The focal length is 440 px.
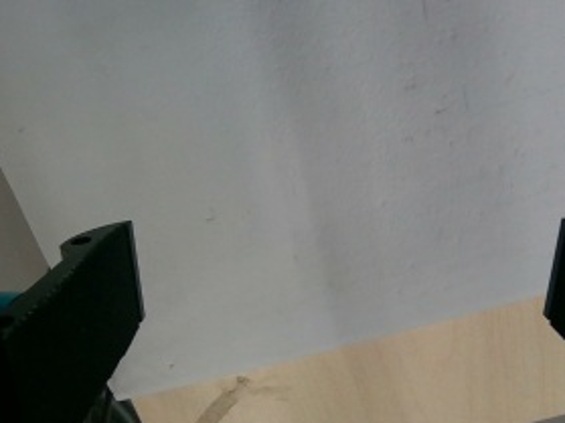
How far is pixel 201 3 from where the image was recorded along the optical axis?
0.715 feet

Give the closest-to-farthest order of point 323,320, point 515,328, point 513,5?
point 513,5
point 323,320
point 515,328

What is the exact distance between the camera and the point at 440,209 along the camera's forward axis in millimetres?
249

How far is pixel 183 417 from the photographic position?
0.312m

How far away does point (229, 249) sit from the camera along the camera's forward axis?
0.255 metres

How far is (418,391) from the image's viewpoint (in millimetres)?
311

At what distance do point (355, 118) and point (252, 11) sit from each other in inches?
2.97

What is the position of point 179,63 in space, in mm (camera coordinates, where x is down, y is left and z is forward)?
(-76, 53, 226)

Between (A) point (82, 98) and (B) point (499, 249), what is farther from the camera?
(B) point (499, 249)

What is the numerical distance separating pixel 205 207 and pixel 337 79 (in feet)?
0.326

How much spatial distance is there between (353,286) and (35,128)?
0.643 feet

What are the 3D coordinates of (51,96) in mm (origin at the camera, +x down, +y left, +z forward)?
(-60, 120, 230)

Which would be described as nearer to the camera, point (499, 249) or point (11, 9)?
point (11, 9)

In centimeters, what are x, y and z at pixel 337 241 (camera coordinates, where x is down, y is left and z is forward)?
(1.8, -3.2, 25.4)

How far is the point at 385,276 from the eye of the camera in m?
0.261

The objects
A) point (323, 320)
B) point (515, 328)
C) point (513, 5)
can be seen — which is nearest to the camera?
point (513, 5)

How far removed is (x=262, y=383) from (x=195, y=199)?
143 mm

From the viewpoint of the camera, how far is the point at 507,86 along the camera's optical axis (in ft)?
0.754

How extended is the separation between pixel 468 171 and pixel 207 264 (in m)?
0.157

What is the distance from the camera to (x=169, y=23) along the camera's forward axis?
22.1 centimetres

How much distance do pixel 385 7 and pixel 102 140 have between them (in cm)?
16.3

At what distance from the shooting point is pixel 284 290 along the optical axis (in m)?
0.262

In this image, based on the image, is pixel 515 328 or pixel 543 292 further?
pixel 515 328
